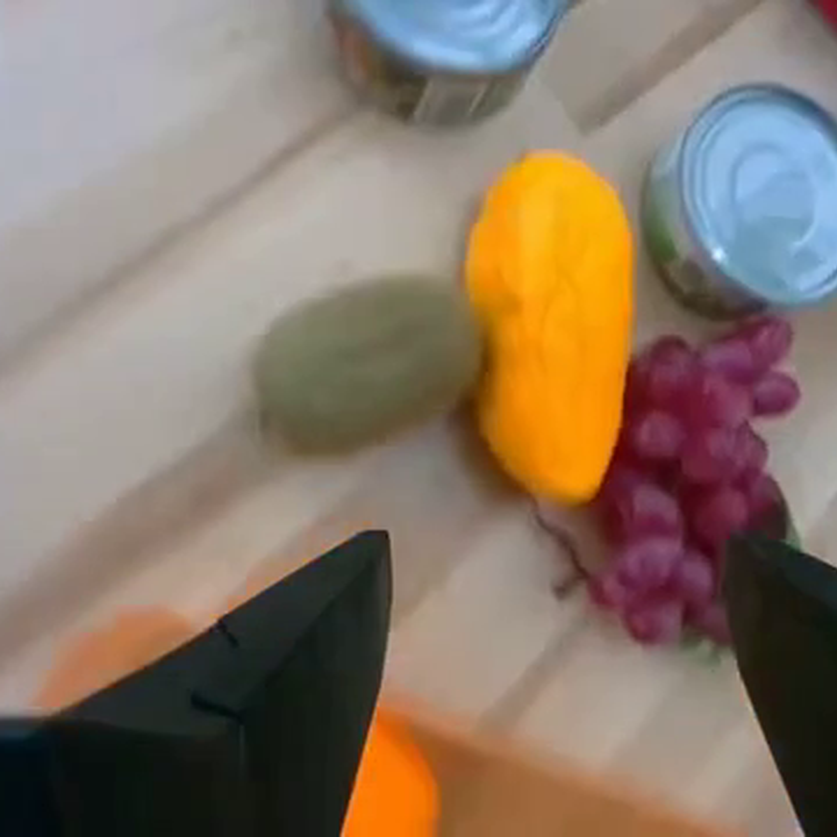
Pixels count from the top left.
Q1. Is the gripper's right side, from the camera's view, the side facing the kiwi?
A1. no

Q2. If I push the orange mango from its right side, will it move toward the centre or away from the centre of the photo?
A2. toward the centre

Q3. From which side of the photo should a sideways-moving cover start so that the kiwi stays visible longer than the orange mango, right or left?
A3. right

